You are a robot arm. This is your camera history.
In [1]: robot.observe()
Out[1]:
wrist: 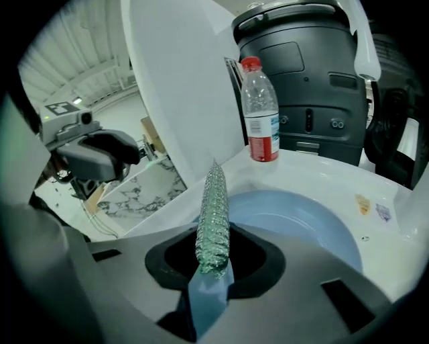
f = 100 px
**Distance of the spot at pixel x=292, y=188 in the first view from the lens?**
around 16.6 cm

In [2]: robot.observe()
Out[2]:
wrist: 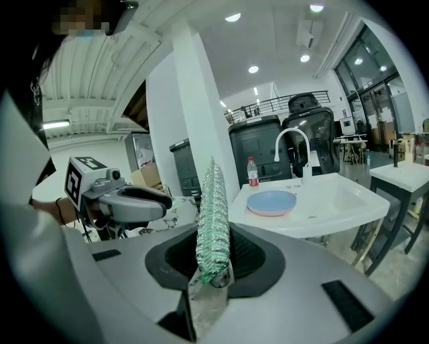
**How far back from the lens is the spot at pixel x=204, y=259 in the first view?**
around 6.3 cm

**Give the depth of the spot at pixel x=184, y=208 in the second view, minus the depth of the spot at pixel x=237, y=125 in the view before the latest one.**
33.1 cm

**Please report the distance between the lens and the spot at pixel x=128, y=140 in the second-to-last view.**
around 10.4 cm

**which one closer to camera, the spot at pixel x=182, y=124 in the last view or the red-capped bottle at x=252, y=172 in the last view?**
the red-capped bottle at x=252, y=172 in the last view

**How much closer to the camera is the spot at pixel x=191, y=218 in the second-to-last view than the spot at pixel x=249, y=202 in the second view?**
34.8 cm

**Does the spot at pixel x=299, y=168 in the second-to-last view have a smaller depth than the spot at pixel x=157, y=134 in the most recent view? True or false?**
true

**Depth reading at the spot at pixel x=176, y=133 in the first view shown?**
around 22.1 cm

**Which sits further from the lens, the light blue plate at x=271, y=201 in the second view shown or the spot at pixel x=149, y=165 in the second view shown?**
the spot at pixel x=149, y=165 in the second view shown

